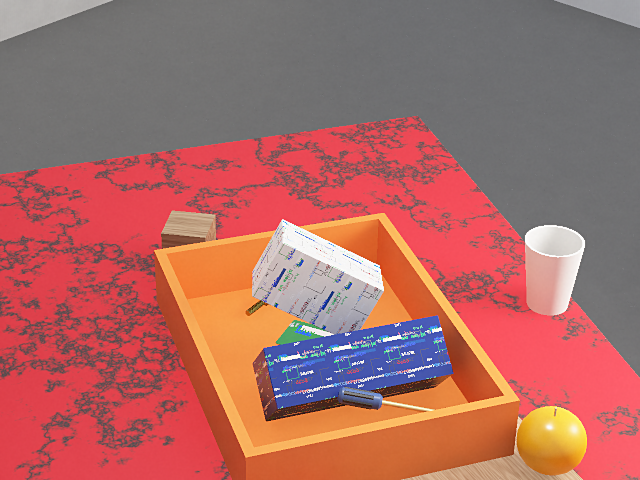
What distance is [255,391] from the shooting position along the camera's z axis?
1612mm

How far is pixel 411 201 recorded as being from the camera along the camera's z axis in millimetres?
1984

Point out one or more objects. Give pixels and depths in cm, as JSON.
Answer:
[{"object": "screwdriver", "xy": [370, 400], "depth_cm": 150.8}, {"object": "cup", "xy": [551, 267], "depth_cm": 170.7}]

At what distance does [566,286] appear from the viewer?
5.678ft

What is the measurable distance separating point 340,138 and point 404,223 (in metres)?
0.257

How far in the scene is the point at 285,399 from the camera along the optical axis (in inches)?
59.43

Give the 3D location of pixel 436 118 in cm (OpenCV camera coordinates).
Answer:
(34.0, -35.5, 413.7)

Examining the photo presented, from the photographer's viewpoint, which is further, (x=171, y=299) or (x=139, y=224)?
(x=139, y=224)

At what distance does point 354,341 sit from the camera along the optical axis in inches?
60.93

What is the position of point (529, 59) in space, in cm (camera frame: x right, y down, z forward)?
(66.4, -57.2, 449.3)

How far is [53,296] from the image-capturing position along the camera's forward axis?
1772 millimetres

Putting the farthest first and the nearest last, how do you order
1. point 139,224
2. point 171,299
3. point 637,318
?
point 637,318
point 139,224
point 171,299

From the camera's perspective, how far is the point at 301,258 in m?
1.565

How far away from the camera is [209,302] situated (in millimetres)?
1760

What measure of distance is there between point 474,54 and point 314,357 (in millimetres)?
3112

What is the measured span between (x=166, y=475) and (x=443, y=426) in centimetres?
29.6

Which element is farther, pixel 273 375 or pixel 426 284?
pixel 426 284

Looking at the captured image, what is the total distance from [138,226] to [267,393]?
0.462 meters
